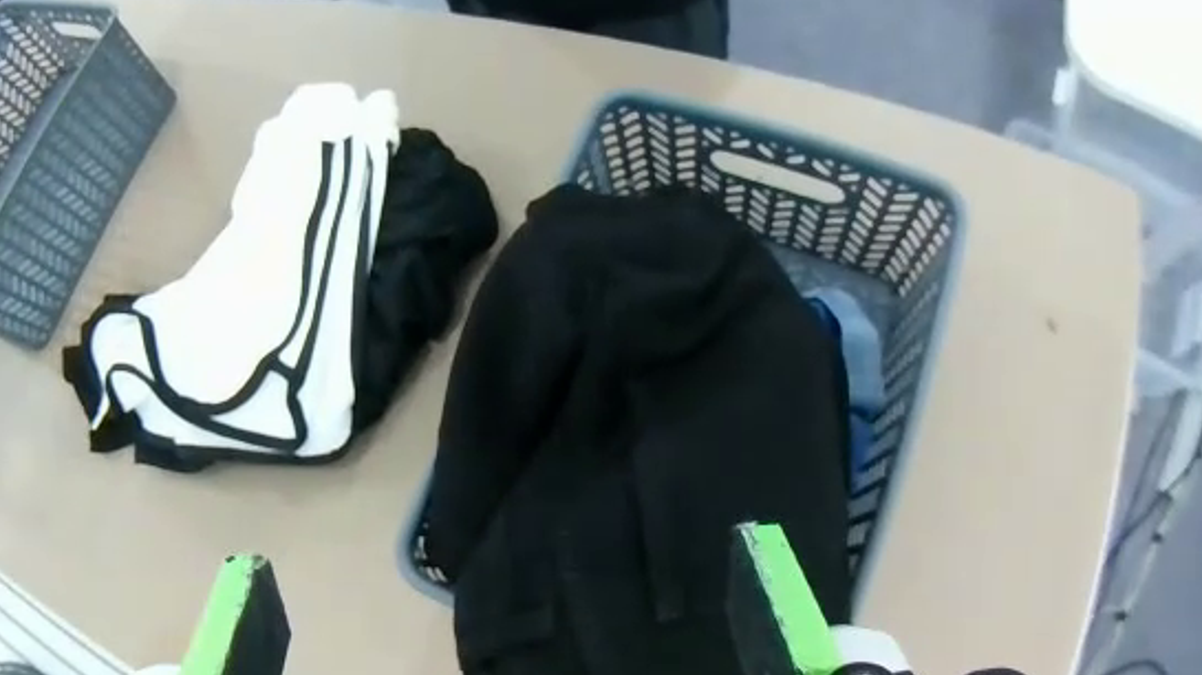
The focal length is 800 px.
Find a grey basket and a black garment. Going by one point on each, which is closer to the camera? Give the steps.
Grey basket: pixel (80, 126), depth: about 58.2 cm
Black garment: pixel (647, 395), depth: about 34.7 cm
Compare the depths: 34.7 < 58.2
Closer to the camera: black garment
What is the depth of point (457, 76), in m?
0.630
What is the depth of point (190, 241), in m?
0.631
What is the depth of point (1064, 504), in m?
0.447
